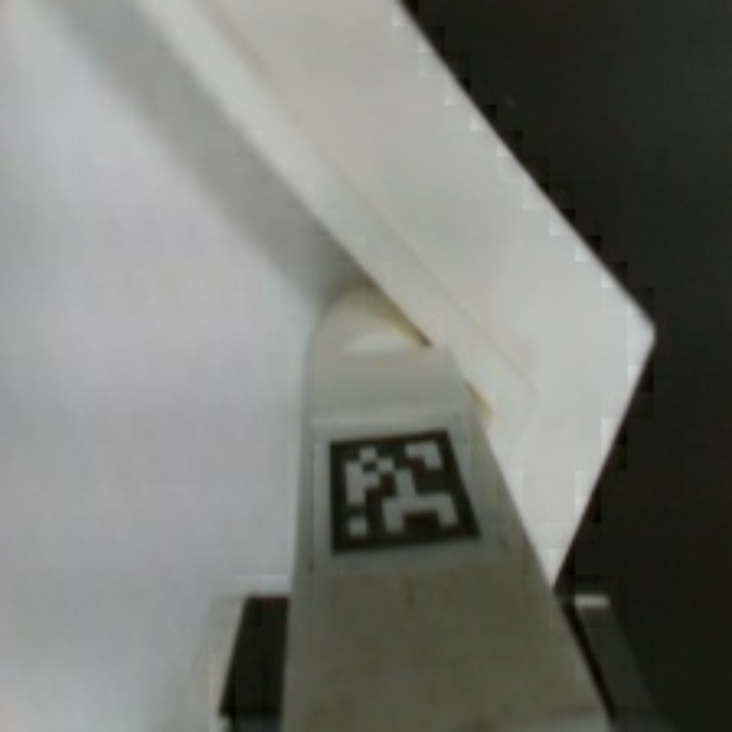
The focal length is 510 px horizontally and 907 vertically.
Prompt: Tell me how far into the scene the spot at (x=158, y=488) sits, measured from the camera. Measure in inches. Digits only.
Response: 5.4

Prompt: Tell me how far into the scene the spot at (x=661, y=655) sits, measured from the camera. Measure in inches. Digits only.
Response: 6.5

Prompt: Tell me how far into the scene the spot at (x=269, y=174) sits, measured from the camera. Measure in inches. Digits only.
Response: 5.0

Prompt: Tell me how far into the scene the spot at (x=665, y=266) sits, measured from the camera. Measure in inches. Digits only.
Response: 5.6

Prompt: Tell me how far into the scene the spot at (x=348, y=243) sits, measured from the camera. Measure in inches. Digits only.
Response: 4.2

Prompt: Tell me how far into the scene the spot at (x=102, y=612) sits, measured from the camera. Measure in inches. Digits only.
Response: 5.6

